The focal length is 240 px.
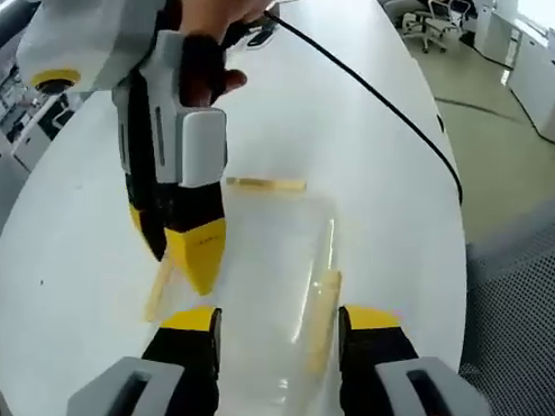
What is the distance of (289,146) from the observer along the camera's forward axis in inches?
11.57

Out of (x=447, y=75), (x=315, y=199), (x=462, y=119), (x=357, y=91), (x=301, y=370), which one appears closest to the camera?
(x=301, y=370)

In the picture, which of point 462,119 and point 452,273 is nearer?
point 452,273

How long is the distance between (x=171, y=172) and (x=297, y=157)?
20.5cm

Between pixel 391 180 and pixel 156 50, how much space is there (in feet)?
0.810

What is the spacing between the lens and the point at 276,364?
0.169m

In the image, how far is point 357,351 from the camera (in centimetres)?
7.2

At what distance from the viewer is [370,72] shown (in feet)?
1.196

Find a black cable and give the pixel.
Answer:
(366, 86)

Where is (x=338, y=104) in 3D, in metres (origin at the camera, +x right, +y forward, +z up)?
(0.091, 0.325, 0.155)

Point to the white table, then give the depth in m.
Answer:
(388, 183), 0.240 m

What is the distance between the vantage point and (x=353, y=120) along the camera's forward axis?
11.83 inches

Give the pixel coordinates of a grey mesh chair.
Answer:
[545,307]

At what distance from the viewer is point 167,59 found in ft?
0.236

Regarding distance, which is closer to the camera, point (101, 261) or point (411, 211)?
point (411, 211)

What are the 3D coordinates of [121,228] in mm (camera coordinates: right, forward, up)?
(-217, 280, -31)

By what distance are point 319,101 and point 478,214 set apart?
124.8 centimetres

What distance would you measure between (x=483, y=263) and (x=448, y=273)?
0.042 meters

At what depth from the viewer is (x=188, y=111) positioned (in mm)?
84

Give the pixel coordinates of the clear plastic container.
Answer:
[264,297]

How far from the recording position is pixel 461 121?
1.308m
